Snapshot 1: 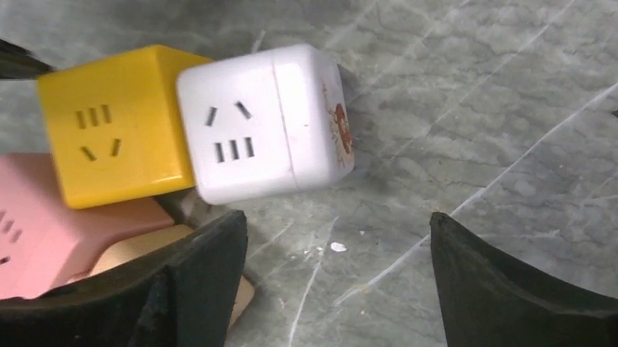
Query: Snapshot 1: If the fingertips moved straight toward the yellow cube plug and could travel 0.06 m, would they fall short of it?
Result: Yep
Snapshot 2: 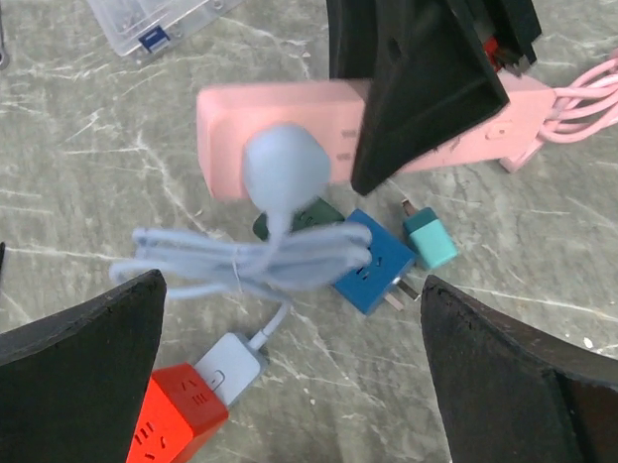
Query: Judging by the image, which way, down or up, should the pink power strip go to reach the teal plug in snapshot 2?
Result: Down
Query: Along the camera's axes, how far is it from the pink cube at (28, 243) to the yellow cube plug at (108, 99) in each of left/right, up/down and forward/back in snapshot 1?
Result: Right: 0.040 m; up: 0.060 m; back: 0.009 m
